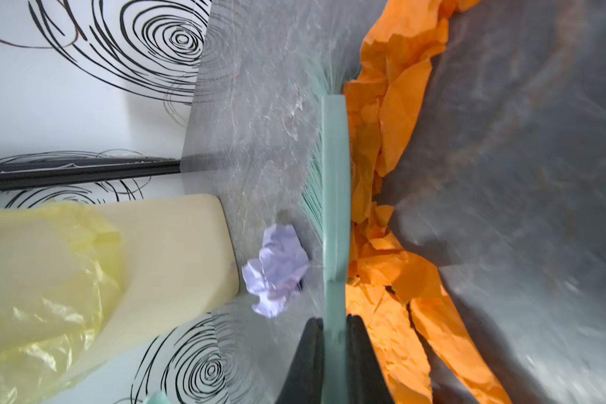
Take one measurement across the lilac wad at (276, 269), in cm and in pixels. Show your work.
True span ~ 4.2 cm
Endpoints: (256, 258), (300, 284)
Apparent span = sqrt((300 - 256)**2 + (284 - 258)**2) = 51 px
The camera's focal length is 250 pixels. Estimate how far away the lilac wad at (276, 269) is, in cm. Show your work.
Depth = focal length * true span / apparent span = 250 * 4.2 / 51 = 20.6 cm
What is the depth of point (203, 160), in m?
0.480
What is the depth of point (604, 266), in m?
0.080
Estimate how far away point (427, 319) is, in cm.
12.2
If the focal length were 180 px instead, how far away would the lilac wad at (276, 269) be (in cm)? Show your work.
Depth = focal length * true span / apparent span = 180 * 4.2 / 51 = 14.8 cm
